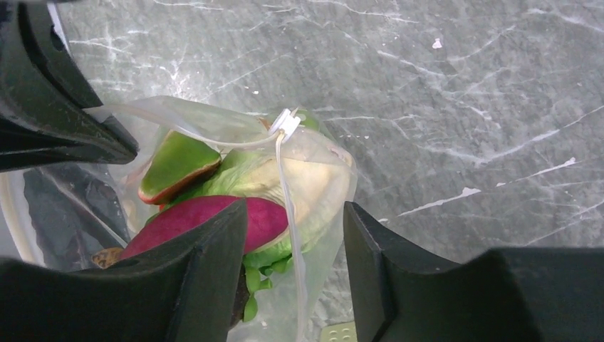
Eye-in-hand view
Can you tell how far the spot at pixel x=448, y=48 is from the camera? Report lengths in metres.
0.360 m.

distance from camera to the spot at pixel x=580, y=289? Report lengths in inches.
1.3 in.

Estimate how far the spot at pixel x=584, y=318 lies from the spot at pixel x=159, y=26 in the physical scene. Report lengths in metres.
0.454 m.

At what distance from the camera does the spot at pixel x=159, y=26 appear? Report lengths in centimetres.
38.1 cm.

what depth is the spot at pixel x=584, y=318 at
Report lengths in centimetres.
3.0 cm.

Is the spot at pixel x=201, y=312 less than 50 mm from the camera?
Nope.

